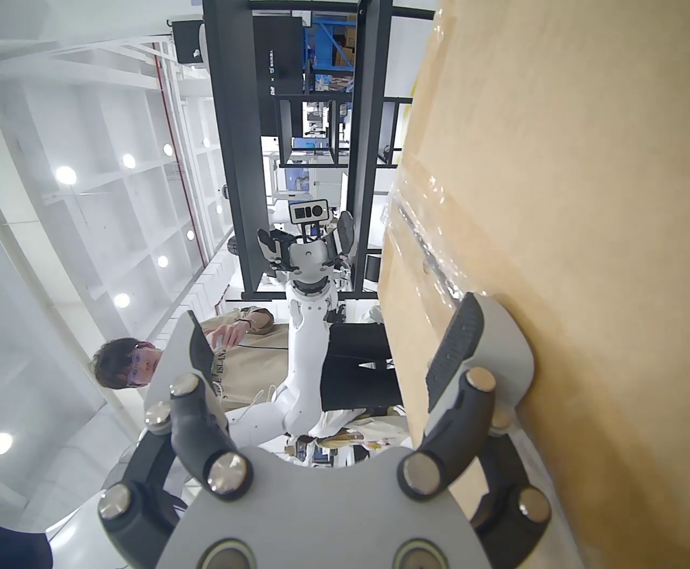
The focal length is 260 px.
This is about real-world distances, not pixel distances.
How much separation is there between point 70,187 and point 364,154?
14.575 ft

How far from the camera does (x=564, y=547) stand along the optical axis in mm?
64

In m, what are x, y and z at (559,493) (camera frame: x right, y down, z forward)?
(0.065, 0.062, 0.070)

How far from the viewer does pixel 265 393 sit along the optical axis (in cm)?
84.2

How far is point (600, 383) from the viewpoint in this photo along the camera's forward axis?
60 millimetres

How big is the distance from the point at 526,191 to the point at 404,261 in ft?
0.358

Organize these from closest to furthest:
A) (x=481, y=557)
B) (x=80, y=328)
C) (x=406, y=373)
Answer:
1. (x=481, y=557)
2. (x=406, y=373)
3. (x=80, y=328)

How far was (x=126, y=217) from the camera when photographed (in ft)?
13.183

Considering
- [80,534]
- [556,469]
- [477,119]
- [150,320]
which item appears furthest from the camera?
[150,320]

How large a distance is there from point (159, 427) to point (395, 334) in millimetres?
178

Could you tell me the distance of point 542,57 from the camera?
71 mm

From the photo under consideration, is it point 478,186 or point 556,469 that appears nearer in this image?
point 556,469

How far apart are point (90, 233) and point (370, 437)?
4.461 m

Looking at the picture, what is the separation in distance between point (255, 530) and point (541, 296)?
9.4 cm

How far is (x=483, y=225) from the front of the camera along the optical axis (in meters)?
0.099

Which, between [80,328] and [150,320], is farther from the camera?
[150,320]

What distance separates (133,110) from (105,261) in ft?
8.095

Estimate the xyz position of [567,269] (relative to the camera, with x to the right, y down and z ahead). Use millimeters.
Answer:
(63, -3, 69)

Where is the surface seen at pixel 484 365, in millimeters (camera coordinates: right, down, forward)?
(42, 25, 75)

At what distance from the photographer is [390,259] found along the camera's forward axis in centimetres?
22.9

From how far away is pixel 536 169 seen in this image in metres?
0.078

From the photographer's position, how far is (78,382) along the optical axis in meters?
3.440

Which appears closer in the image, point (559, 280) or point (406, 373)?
point (559, 280)
